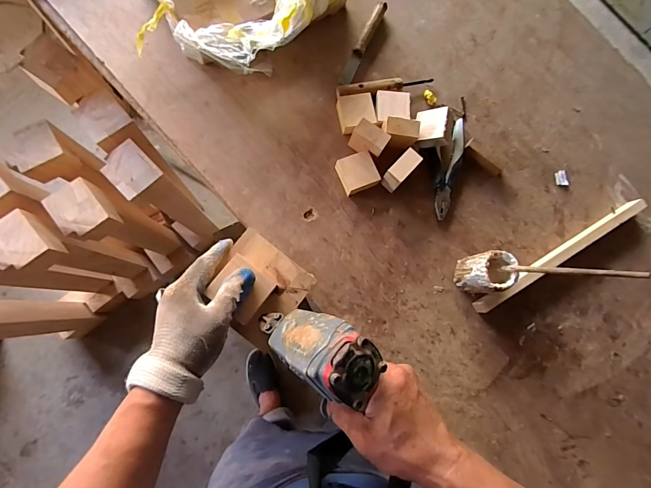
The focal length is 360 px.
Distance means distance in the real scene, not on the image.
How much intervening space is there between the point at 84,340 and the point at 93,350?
0.04 meters

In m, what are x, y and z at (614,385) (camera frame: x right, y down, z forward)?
(0.499, 0.245, 0.627)

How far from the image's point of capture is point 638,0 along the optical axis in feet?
4.53

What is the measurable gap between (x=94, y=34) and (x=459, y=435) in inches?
36.88

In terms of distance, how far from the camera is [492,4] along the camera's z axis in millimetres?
730

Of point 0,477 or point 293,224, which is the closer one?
point 293,224

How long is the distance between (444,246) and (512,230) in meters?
0.13

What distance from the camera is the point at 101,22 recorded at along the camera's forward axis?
0.65 m

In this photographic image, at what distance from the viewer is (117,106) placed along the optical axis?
729 millimetres

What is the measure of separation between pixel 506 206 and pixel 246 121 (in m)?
0.50

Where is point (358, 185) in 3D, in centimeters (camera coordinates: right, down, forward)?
(5.8, -10.2, 63.5)

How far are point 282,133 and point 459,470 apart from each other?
56.0 centimetres

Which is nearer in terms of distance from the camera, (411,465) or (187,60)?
(411,465)

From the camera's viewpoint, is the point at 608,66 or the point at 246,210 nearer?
the point at 246,210

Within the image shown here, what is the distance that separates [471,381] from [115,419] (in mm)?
532

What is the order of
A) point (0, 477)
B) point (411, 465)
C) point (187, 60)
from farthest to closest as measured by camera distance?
point (0, 477) → point (187, 60) → point (411, 465)

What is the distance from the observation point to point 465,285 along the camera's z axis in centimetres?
62.9

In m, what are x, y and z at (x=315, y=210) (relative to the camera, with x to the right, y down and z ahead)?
(-0.018, -0.059, 0.642)

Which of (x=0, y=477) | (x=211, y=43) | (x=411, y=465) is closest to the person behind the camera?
(x=411, y=465)

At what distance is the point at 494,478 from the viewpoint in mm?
314

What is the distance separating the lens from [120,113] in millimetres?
724

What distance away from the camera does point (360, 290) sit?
2.057ft

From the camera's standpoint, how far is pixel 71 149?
0.75 metres
